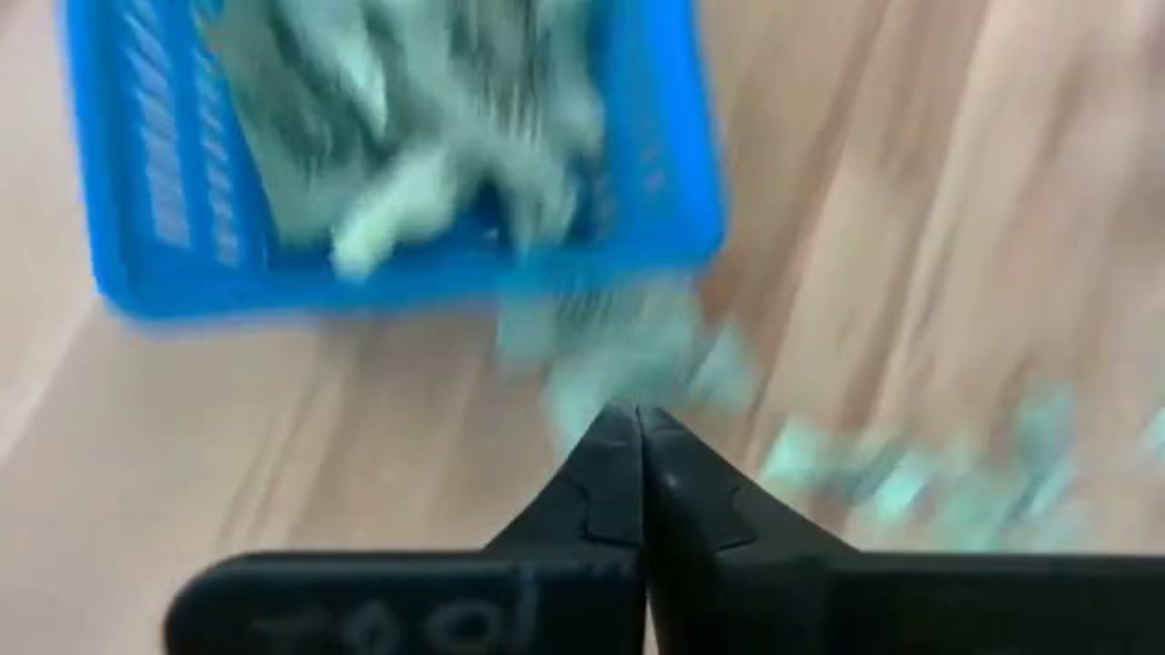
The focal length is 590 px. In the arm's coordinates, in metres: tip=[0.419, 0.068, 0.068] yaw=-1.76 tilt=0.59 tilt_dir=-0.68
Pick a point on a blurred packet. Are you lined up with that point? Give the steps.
Blurred packet: at (610, 355)
Spot straight below the gripper: (554, 433)
Offset right in the picture: about 0.016 m
Offset up in the picture: about 0.023 m
Picture right, in the arm's axes = (cos(yaw), sin(yaw)) = (cos(-1.76), sin(-1.76)) = (-0.188, -0.982)
Picture up, in the arm's axes = (-sin(yaw), cos(yaw)) = (0.982, -0.188)
Move = offset right * picture right + offset up * picture up = 0.016 * (-0.188, -0.982) + 0.023 * (0.982, -0.188) = (0.020, -0.020) m
Goal = tip + move = (0.419, 0.068) + (0.020, -0.020) = (0.439, 0.048) m
Distance to move = sqrt(0.020^2 + (-0.020)^2) = 0.028 m
Lined up (within 0.02 m)? 0.028 >= 0.02, so no
